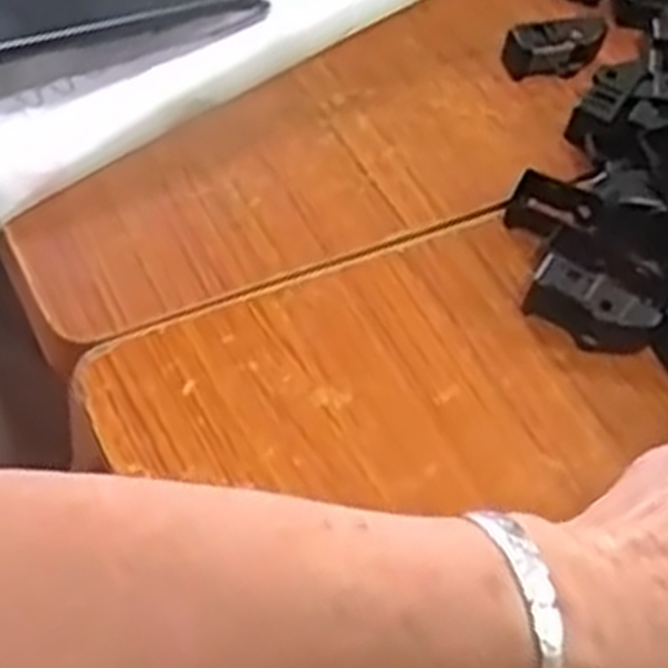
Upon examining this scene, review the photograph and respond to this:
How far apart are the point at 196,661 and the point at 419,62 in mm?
348

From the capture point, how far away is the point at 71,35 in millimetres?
535

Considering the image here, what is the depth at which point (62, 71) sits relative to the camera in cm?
53.5

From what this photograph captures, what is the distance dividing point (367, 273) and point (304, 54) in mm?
134

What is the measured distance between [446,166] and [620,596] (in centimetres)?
25.2

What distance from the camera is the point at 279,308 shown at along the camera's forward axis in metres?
0.48

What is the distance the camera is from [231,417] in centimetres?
44.6

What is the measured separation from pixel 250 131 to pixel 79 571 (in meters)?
0.28

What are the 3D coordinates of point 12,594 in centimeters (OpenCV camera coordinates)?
(-8.2, 6.6, 29.8)

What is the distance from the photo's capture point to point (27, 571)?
303mm

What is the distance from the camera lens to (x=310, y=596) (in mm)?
321

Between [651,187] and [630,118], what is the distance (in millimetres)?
54

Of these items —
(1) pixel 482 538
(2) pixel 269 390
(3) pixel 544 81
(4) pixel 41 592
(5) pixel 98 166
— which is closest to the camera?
(4) pixel 41 592

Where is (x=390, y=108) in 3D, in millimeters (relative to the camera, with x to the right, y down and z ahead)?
(26, -106, 555)

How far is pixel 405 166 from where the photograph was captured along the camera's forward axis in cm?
53.9

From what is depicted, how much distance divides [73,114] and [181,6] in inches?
3.33

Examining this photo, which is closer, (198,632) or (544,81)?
(198,632)

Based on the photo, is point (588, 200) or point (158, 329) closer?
point (158, 329)

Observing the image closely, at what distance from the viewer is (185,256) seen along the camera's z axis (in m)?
0.49

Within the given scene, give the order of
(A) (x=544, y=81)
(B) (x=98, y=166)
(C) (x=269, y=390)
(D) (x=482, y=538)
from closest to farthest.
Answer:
(D) (x=482, y=538) → (C) (x=269, y=390) → (B) (x=98, y=166) → (A) (x=544, y=81)

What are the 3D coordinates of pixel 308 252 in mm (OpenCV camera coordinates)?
(-11, -34, 499)

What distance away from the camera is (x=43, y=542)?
1.018 ft

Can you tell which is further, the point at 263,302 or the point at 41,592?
the point at 263,302
